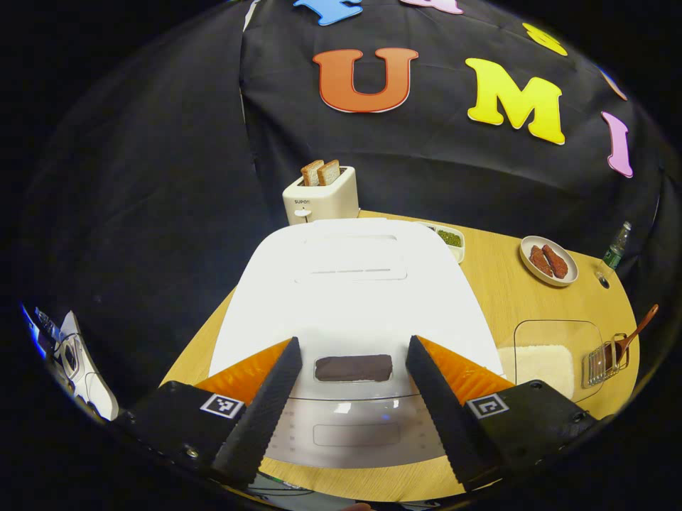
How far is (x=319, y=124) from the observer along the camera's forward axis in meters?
0.546

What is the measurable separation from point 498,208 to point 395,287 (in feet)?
1.862

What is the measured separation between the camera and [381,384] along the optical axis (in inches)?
4.93

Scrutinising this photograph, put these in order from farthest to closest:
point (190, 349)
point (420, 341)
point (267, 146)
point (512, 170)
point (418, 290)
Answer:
point (267, 146) > point (512, 170) > point (190, 349) > point (418, 290) > point (420, 341)

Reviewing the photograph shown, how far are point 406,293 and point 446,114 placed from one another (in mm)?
561

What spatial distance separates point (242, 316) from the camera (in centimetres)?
17.6

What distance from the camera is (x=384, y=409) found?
0.362 feet

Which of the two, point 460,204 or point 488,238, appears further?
point 460,204

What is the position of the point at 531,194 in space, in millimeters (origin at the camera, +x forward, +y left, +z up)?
(466, -546, 209)

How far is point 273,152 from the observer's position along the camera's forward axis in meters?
0.643

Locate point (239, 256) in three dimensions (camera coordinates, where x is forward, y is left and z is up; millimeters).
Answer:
(733, 352, -3)

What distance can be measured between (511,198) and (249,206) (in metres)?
0.818

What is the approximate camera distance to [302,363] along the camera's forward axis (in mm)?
143

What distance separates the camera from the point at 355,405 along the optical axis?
0.115 meters

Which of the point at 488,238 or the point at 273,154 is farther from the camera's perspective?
the point at 273,154

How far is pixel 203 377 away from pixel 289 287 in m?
0.236

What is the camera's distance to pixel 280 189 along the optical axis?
2.372 feet

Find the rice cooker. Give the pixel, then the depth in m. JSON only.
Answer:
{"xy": [349, 298], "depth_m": 0.186}
